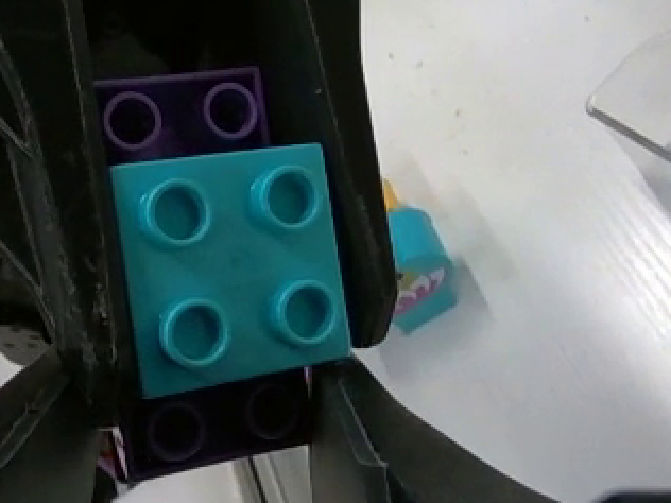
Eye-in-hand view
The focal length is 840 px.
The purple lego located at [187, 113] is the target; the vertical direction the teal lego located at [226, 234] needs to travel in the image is up.
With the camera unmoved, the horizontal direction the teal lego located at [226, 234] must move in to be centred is right.
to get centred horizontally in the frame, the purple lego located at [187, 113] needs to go right.
